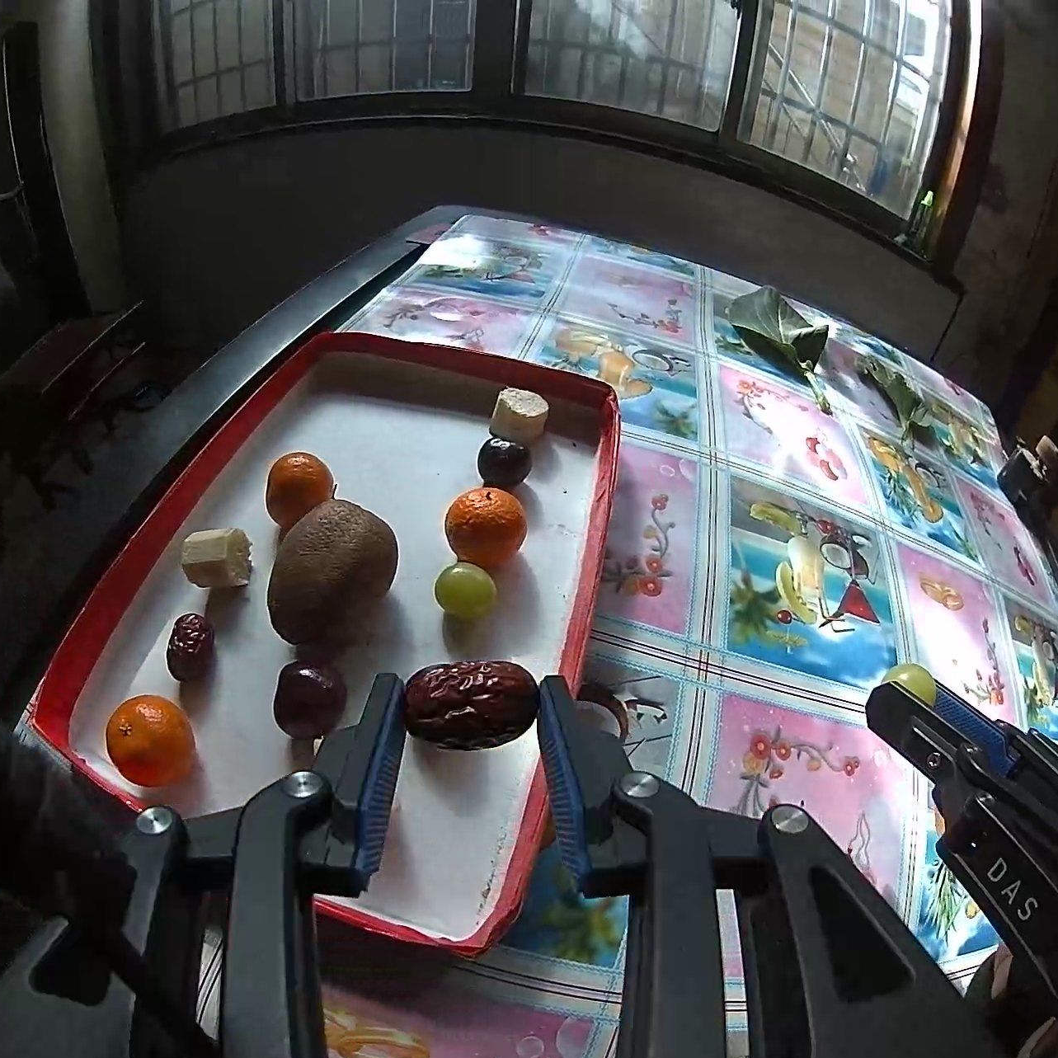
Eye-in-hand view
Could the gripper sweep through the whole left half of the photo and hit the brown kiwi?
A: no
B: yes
B
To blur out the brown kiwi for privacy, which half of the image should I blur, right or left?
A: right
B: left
B
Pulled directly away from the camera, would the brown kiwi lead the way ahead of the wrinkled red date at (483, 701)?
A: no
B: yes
B
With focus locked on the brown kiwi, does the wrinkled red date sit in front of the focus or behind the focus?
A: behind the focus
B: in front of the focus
B
